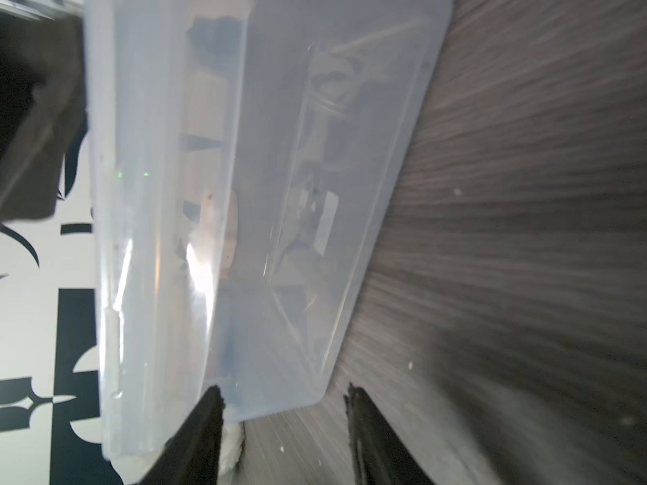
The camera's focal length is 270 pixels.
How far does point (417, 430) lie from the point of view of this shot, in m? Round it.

0.10 m.

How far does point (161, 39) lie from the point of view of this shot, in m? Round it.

0.06 m.

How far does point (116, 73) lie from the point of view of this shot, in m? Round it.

0.06 m.

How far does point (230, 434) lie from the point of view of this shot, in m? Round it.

0.29 m.

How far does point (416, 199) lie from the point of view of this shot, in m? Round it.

0.11 m.

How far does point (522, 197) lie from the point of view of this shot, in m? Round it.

0.08 m.

